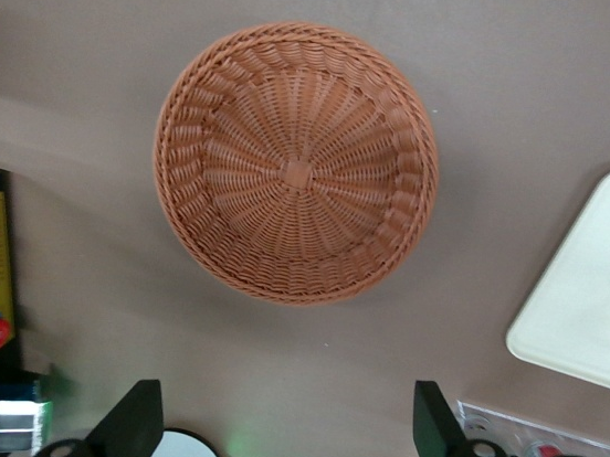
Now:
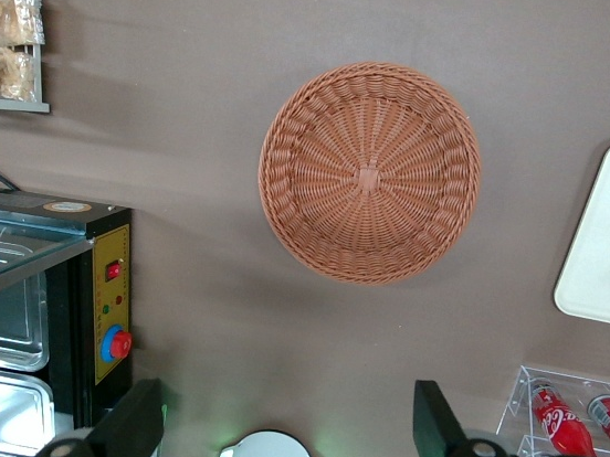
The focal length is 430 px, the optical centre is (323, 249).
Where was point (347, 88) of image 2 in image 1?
[276, 54]
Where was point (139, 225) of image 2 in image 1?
[19, 192]
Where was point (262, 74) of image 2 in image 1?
[169, 17]
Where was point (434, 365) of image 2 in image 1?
[362, 389]
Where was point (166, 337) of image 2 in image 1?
[59, 321]
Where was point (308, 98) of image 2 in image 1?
[220, 63]
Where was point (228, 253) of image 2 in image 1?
[128, 239]
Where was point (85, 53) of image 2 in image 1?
out of view
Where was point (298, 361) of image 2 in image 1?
[210, 365]
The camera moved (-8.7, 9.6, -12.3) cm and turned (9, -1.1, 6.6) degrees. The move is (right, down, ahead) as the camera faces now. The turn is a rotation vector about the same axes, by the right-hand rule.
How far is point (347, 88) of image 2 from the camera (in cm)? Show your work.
Same point in image 1: (276, 54)
Lens distortion: small
With the camera's turn undone = (276, 54) rotated by (-9, 1.1, -6.6) degrees = (270, 137)
Parallax in x = 270 - 347 = -77 px
Pixels from centre = 270 - 323 = -53 px
Depth = (focal length * move right - pixels from centre * move ahead) / parallax = (430 * (-8.7) - (-53) * (-12.3)) / (-77) = (-3741 - 651.9) / (-77) = -4392.9 / (-77) = 57.1 cm
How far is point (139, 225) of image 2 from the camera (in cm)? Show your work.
Same point in image 1: (19, 192)
Lens distortion: small
With the camera's turn undone = (19, 192) rotated by (-9, 1.1, -6.6) degrees = (31, 294)
Parallax in x = 31 - 139 = -108 px
Pixels from centre = 31 - 323 = -292 px
Depth = (focal length * move right - pixels from centre * move ahead) / parallax = (430 * (-8.7) - (-292) * (-12.3)) / (-108) = (-3741 - 3591.6) / (-108) = -7332.6 / (-108) = 67.9 cm
